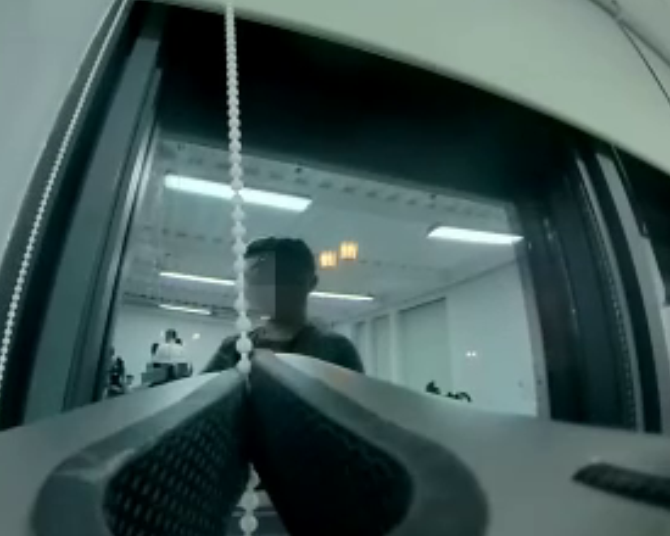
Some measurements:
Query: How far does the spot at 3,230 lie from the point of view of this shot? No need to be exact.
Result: Approx. 20 cm
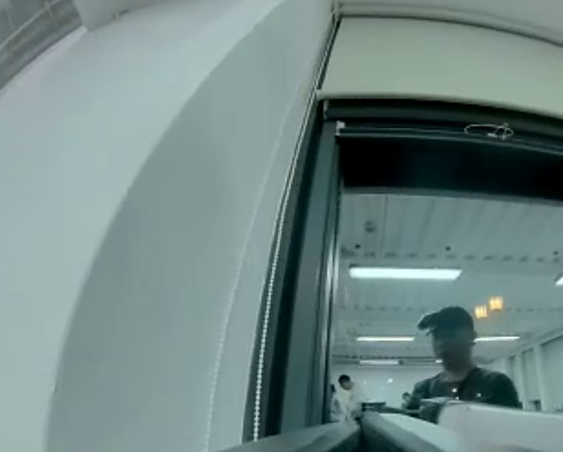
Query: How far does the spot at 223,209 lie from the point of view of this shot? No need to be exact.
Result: Approx. 30 cm
